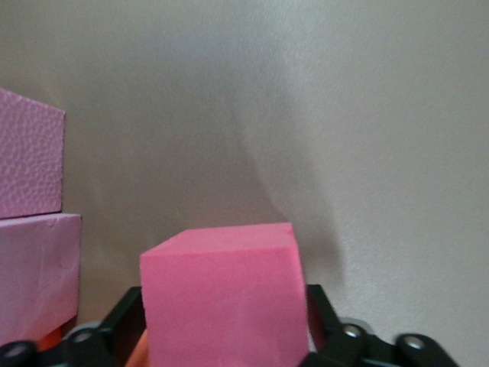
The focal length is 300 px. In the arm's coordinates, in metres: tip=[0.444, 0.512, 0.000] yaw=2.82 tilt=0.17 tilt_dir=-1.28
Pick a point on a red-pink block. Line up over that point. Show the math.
Red-pink block: pixel (40, 246)
Spot straight below the gripper: (226, 292)
Error right in the picture ≈ -0.086 m
Error up in the picture ≈ 0.030 m
Picture right, in the arm's axes = (cos(yaw), sin(yaw)) = (cos(2.82), sin(2.82)) = (-0.949, 0.316)
Picture up, in the arm's axes = (-sin(yaw), cos(yaw)) = (-0.316, -0.949)
Move = error right × picture right + error up × picture up = -0.086 × (-0.949, 0.316) + 0.030 × (-0.316, -0.949) = (0.072, -0.056) m
New position = tip + move = (0.444, 0.512) + (0.072, -0.056) = (0.516, 0.456) m
Distance to move = √(0.072² + (-0.056)²) = 0.091 m
Already lined up (within 0.02 m)? 0.091 ≥ 0.02, so no
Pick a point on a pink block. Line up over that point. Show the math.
Pink block: pixel (225, 298)
Spot straight below the gripper: (226, 292)
Error right in the picture ≈ 0.009 m
Error up in the picture ≈ 0.019 m (as if seen from straight overhead; perspective puts the point's pixel below the landing spot)
Picture right, in the arm's axes = (cos(yaw), sin(yaw)) = (cos(2.82), sin(2.82)) = (-0.949, 0.316)
Picture up, in the arm's axes = (-sin(yaw), cos(yaw)) = (-0.316, -0.949)
Move = error right × picture right + error up × picture up = 0.009 × (-0.949, 0.316) + 0.019 × (-0.316, -0.949) = (-0.015, -0.015) m
New position = tip + move = (0.444, 0.512) + (-0.015, -0.015) = (0.429, 0.497) m
Distance to move = √((-0.015)² + (-0.015)²) = 0.021 m
Already lined up (within 0.02 m)? 0.021 ≥ 0.02, so no
